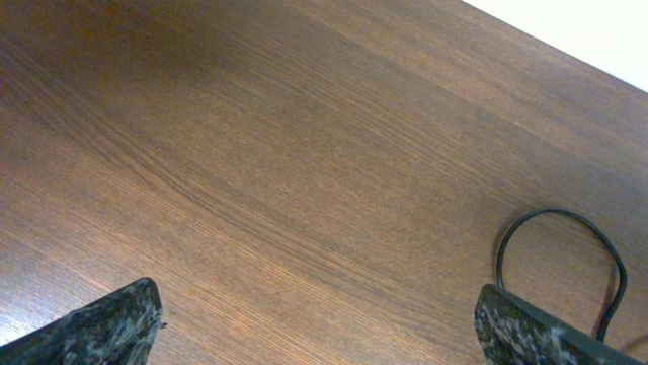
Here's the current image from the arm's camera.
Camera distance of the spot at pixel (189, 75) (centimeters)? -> 37.6 cm
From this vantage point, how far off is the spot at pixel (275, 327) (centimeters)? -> 30.8 cm
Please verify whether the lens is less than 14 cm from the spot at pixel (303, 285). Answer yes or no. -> No
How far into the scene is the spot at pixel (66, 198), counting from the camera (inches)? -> 12.6 in
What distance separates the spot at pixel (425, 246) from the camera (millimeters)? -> 348 mm
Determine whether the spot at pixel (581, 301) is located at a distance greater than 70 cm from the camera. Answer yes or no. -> No
